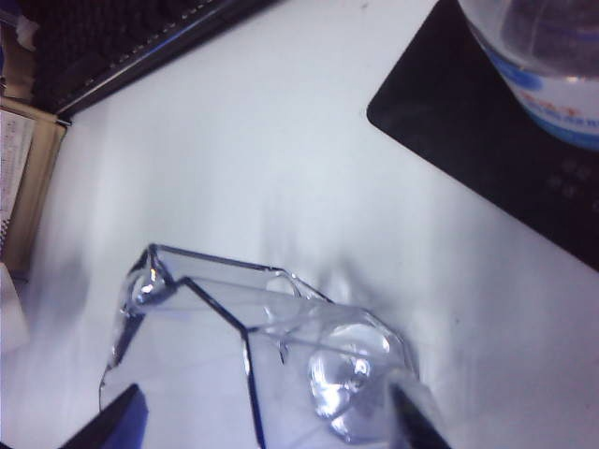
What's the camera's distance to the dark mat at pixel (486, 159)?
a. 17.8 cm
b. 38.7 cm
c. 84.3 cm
a
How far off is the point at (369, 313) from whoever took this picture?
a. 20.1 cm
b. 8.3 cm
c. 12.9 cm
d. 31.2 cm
a
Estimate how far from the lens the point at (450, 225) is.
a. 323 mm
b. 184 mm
b
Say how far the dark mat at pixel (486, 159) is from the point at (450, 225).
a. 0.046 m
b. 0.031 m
b
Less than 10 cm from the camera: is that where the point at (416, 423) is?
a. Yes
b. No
a
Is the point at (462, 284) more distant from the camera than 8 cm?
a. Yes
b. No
a
